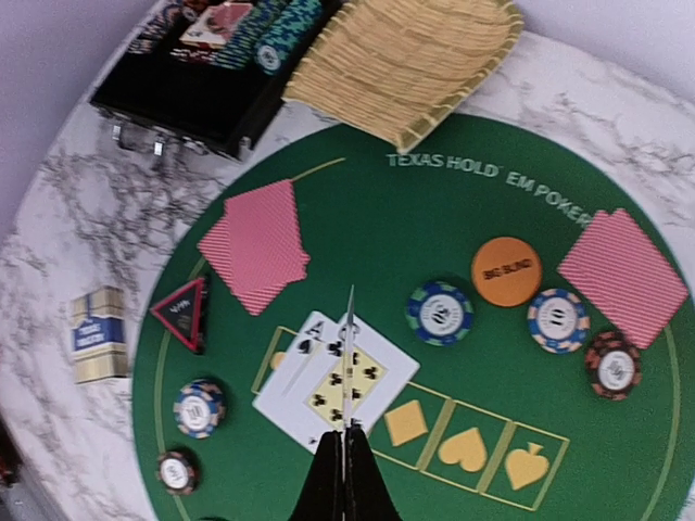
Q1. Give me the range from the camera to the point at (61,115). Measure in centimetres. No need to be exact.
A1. It's about 48 cm away.

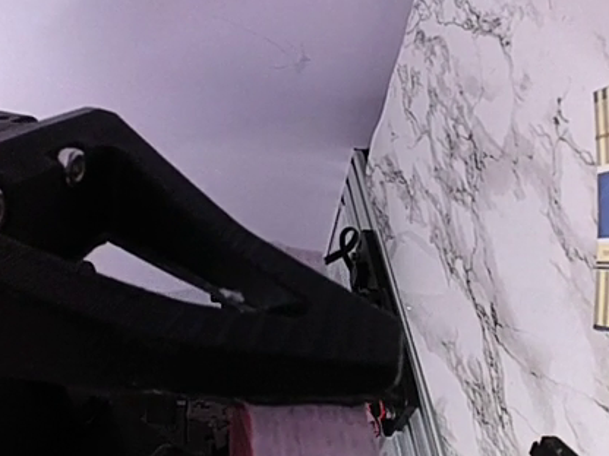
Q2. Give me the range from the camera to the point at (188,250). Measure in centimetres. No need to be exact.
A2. It's about 9 cm away.

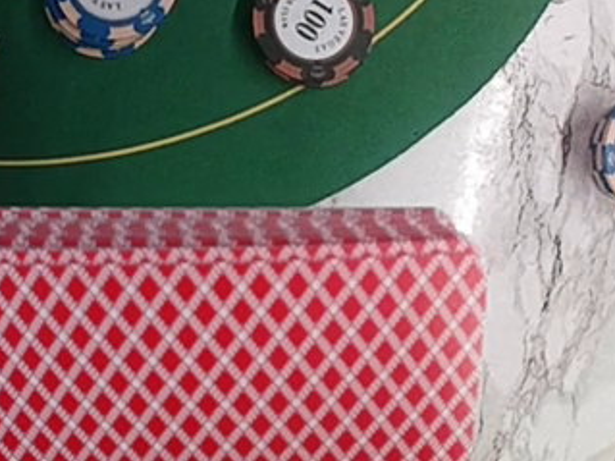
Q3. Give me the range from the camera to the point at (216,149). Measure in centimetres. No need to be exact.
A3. It's about 21 cm away.

